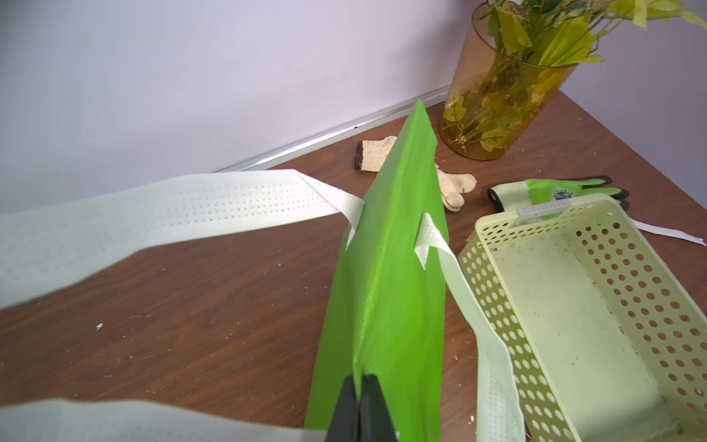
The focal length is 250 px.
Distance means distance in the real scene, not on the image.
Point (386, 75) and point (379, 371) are 49 cm apart.
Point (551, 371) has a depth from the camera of 32 cm.
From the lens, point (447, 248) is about 15 cm away.
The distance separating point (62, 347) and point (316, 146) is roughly 45 cm.
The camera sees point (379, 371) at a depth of 10 cm.
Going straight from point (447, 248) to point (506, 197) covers 32 cm.
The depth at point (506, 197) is 41 cm.
